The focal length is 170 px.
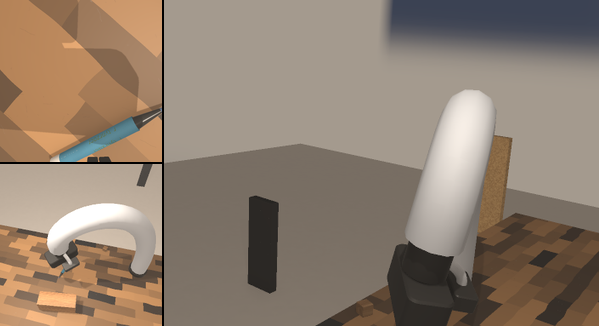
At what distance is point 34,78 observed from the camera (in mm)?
176

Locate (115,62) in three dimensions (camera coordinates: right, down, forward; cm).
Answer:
(3.2, -1.7, 15.8)

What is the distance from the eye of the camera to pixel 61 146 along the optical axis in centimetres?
18.5

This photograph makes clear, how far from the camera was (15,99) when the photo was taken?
0.185m

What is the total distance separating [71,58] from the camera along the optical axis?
16.5 cm

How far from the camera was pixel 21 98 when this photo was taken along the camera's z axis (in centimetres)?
18.3

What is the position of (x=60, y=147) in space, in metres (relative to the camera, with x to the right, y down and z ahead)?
(-0.022, 0.071, 0.186)

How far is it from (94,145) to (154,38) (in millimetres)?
110

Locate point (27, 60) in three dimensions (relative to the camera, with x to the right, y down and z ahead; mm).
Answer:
(-53, -20, 174)

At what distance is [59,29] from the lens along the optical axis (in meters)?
0.162

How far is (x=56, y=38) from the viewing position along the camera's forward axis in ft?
0.537

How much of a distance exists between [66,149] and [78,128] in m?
0.025

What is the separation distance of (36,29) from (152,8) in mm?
105

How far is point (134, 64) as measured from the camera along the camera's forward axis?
6.10 inches

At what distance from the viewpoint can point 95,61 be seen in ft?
0.528
